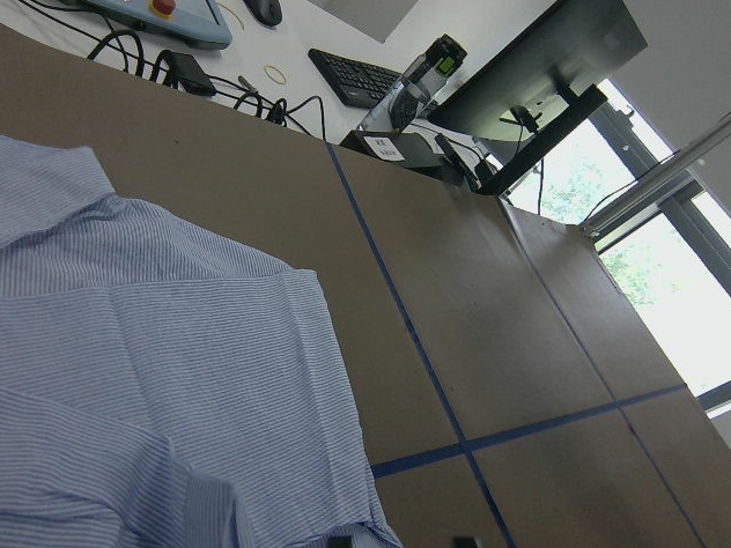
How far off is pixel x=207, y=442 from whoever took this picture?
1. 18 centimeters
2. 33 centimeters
2
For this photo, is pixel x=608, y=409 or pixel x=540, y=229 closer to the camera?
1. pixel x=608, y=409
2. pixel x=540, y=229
1
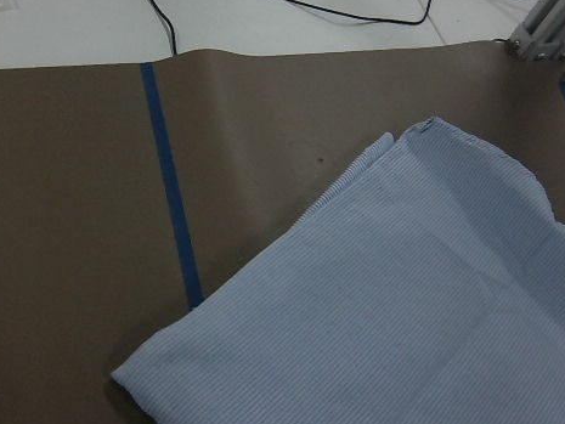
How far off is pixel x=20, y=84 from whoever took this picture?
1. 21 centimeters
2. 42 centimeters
2
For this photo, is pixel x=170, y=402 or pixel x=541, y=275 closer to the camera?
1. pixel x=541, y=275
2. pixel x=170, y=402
2
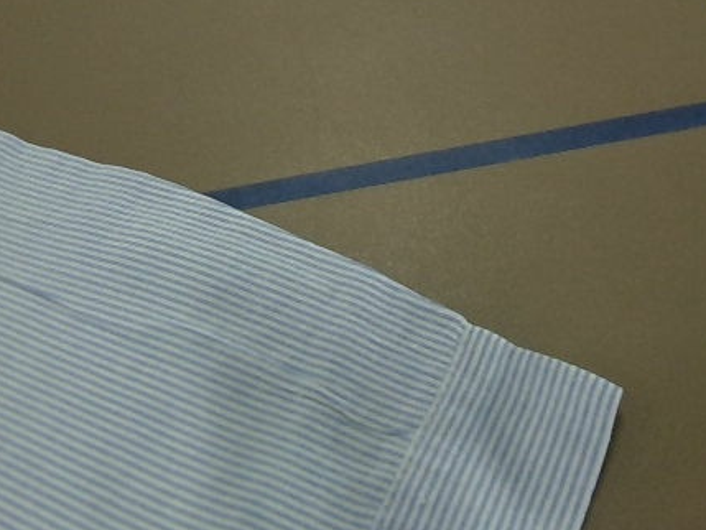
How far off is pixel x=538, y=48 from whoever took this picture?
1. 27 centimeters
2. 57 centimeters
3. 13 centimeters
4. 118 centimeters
1
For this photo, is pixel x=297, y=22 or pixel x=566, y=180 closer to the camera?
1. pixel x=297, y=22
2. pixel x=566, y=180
2
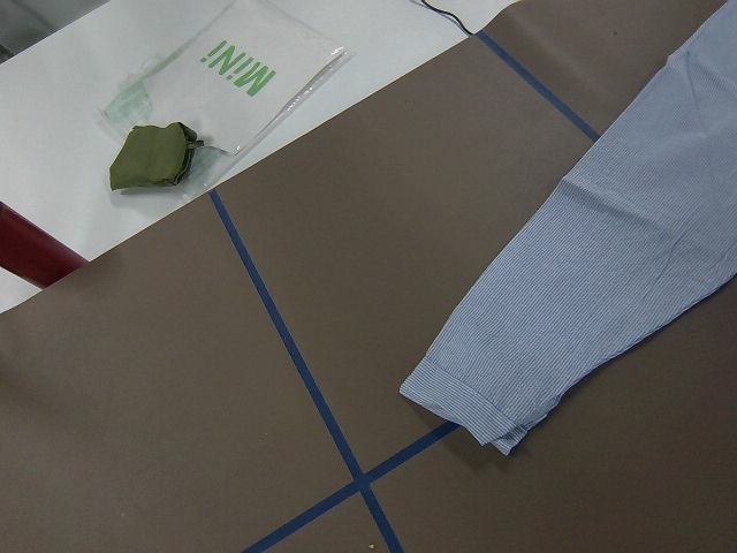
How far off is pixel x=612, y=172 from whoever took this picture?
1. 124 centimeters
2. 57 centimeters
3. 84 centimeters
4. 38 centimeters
2
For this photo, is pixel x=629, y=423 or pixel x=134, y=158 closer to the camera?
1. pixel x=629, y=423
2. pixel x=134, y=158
1
